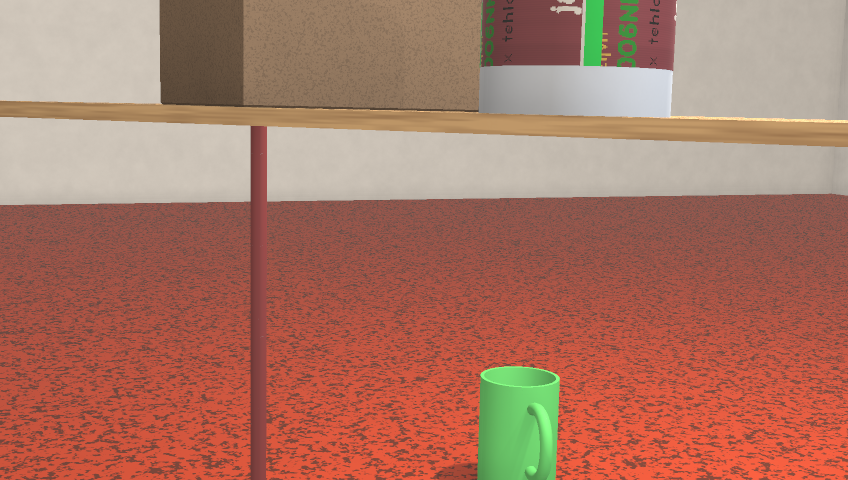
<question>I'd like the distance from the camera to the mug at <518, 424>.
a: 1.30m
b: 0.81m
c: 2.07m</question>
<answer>b</answer>
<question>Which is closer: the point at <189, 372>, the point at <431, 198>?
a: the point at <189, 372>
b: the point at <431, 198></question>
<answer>a</answer>
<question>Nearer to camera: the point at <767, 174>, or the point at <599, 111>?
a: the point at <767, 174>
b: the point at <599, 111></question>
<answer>b</answer>
